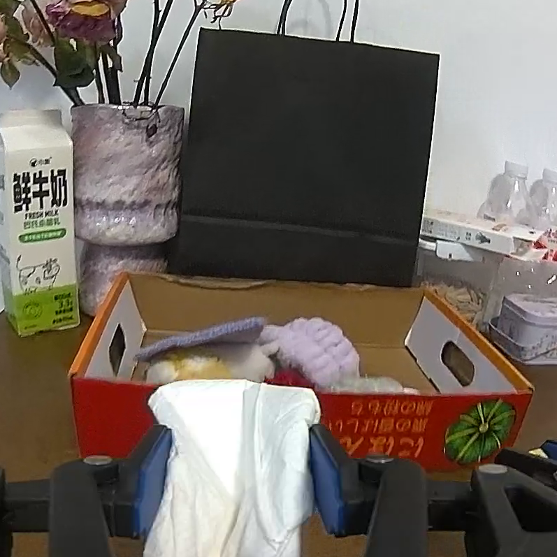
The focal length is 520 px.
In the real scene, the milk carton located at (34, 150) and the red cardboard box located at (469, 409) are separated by 45 cm, point to point.
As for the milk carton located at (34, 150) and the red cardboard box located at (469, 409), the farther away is the milk carton.
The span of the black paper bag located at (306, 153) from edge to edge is 25 cm.
